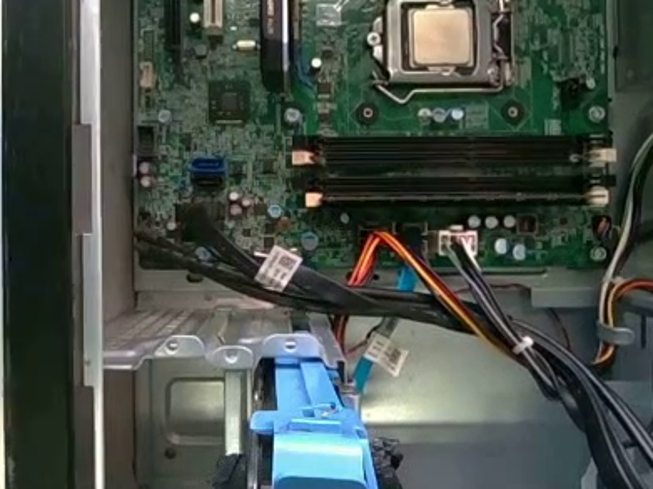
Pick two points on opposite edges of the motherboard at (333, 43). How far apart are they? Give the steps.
Actual size ~ 24.4 cm
Edges: (139, 43), (607, 43)
Size in the image = 607 - 139 = 468 px
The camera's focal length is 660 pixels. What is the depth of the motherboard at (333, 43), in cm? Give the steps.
Distance from the camera = focal length * actual size / size in the image = 660 * 24.4 / 468 = 34.4 cm
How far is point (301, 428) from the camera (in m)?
0.134
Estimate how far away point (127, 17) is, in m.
0.336
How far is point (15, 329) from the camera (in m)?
0.186
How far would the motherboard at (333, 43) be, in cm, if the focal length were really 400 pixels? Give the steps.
Distance from the camera = focal length * actual size / size in the image = 400 * 24.4 / 468 = 20.9 cm
